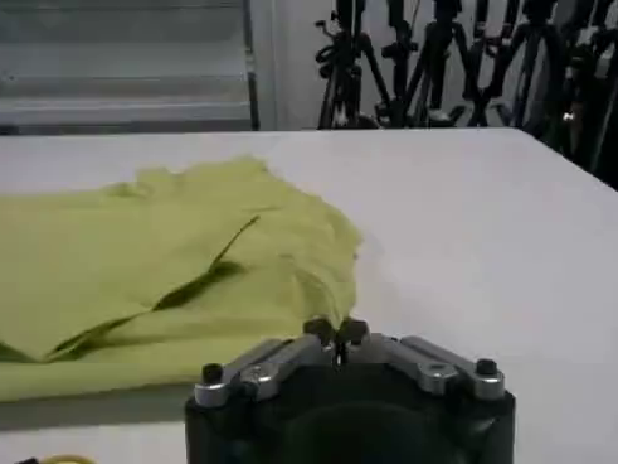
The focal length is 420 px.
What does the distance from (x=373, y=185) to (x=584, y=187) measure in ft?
0.78

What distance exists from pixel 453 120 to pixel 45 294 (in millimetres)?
1271

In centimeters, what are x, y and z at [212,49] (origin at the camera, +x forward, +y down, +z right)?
(137.2, -58.9, -31.3)

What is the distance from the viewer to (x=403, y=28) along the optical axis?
111.0 centimetres

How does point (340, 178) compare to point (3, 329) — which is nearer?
point (3, 329)

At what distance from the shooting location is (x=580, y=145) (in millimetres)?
1262

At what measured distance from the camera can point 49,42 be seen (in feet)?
4.49

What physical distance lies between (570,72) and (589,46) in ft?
0.74

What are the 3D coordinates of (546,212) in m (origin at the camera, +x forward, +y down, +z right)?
(0.404, -0.019, 0.237)

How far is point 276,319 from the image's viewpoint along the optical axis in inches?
10.21

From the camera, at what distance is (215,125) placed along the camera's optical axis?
4.374 ft

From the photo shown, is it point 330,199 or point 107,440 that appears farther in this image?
point 330,199

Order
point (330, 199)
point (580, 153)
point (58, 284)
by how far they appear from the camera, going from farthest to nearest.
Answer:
point (580, 153) > point (330, 199) > point (58, 284)

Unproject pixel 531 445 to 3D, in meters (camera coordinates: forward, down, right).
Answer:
(0.195, 0.104, 0.109)

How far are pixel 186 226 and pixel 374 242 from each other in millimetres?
170

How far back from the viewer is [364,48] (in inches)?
46.43

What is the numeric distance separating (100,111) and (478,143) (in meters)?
0.93

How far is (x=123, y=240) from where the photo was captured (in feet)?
1.20

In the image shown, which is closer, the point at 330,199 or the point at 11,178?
the point at 330,199

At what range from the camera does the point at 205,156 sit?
22.44 inches

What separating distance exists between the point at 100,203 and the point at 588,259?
460 mm

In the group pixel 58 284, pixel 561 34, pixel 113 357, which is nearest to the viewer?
pixel 113 357

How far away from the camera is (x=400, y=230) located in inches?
15.04
